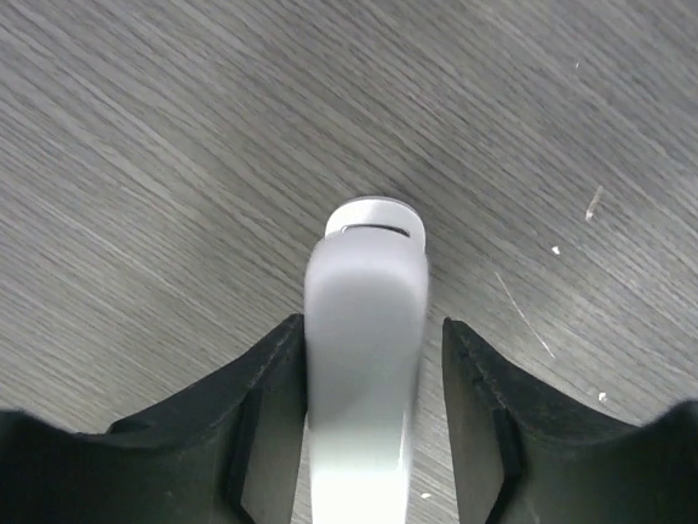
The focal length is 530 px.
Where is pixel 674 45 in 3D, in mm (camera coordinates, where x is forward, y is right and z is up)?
(140, 90, 60)

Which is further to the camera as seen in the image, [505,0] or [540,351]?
[540,351]

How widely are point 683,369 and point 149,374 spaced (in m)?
0.181

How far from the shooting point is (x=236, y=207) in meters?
0.165

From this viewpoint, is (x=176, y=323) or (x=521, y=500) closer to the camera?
(x=521, y=500)

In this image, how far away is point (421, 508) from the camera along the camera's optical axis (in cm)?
19.3

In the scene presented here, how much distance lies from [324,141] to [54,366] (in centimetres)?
12.3

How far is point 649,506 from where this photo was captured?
4.1 centimetres

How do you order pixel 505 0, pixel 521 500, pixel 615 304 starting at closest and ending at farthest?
pixel 521 500 → pixel 505 0 → pixel 615 304

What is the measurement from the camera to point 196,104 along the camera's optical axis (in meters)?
0.157

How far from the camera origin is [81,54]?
15.6cm

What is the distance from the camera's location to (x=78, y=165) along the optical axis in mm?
166

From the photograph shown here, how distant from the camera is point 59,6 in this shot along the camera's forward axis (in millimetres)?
153

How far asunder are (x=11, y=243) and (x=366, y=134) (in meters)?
0.120

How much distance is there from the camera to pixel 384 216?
0.502ft

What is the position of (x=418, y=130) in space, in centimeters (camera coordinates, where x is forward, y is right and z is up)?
(15.3, 2.0, 3.8)

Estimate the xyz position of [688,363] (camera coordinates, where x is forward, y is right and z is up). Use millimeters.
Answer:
(167, 113, -33)

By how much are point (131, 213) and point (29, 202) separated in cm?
3.2

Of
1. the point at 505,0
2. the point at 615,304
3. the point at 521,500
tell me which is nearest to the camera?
the point at 521,500

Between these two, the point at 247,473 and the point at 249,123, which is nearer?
the point at 247,473

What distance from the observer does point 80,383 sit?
0.190m

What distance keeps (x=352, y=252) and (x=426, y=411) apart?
8.7 cm

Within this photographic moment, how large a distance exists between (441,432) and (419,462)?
1.5 cm
